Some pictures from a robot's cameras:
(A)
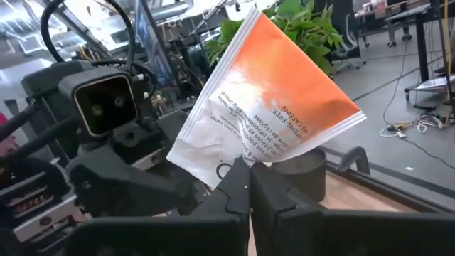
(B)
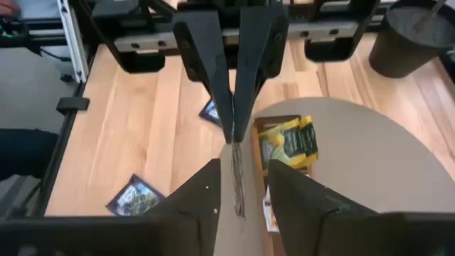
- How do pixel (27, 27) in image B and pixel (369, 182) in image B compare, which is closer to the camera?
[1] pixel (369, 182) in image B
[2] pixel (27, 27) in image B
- 1
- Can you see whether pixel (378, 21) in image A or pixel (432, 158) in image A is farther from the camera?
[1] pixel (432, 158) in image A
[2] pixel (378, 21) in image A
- 2
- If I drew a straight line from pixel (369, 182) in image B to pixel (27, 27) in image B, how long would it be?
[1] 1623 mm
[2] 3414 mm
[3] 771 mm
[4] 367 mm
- 3
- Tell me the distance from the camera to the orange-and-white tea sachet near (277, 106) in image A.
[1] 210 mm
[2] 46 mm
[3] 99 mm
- 3
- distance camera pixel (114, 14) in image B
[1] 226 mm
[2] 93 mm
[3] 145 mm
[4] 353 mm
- 3
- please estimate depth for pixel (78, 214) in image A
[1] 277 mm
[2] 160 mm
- 2
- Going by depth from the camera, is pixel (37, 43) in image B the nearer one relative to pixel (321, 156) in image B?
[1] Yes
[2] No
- 2
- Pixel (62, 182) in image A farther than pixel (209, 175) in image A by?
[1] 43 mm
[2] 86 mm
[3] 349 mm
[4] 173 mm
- 1
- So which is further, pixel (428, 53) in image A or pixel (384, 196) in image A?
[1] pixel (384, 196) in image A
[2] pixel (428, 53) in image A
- 2
